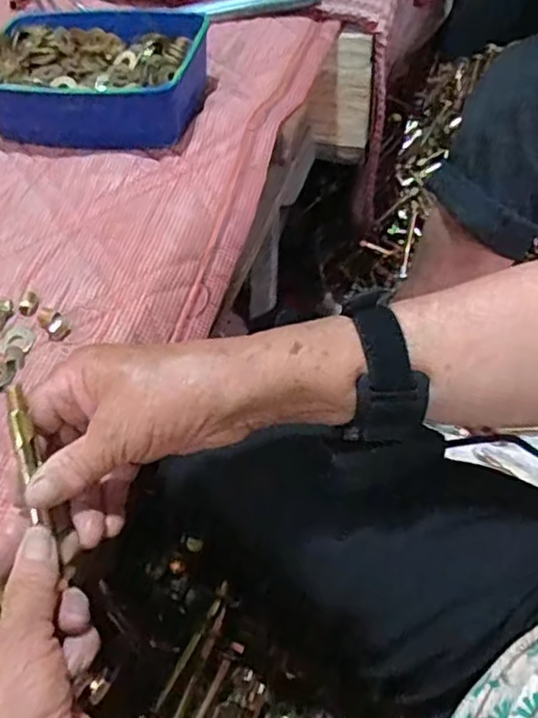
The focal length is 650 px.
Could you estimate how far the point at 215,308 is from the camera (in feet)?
1.641

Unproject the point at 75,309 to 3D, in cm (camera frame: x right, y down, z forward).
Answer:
(-13.7, -3.5, 45.5)

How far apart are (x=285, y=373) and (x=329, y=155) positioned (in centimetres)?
60.9

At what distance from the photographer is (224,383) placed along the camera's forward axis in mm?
310

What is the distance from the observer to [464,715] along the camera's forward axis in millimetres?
338

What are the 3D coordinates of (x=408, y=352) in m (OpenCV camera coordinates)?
(0.069, -0.003, 0.325)

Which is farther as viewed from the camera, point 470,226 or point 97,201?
point 470,226

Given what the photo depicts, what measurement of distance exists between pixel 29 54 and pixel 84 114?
112 millimetres

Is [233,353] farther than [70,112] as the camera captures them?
No

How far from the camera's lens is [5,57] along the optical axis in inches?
23.02

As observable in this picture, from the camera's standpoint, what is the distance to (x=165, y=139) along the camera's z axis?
566mm

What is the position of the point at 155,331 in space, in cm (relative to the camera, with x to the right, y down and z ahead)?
(-8.1, -2.0, 45.8)

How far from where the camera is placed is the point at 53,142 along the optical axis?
584 millimetres

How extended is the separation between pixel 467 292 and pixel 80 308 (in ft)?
0.864

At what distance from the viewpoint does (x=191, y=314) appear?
488 mm

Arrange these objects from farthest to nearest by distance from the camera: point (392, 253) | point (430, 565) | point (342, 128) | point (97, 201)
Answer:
point (392, 253)
point (342, 128)
point (97, 201)
point (430, 565)

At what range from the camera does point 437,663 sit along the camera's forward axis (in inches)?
15.37

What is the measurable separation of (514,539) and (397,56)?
107.3 cm

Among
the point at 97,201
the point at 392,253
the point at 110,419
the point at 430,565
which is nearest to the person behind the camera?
the point at 110,419

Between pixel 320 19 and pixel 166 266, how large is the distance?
40.6 centimetres

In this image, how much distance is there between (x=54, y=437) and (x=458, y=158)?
553 millimetres

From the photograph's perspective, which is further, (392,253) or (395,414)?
(392,253)

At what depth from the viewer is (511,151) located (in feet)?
2.295
